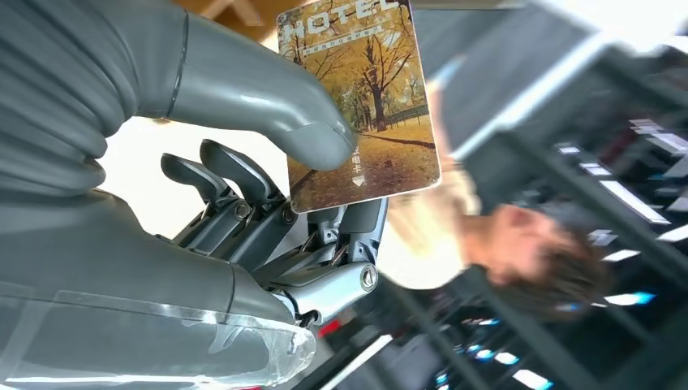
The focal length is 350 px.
Give the depth of the point at (187,213) relative to the camera. [m] Answer in JSON. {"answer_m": 0.523}
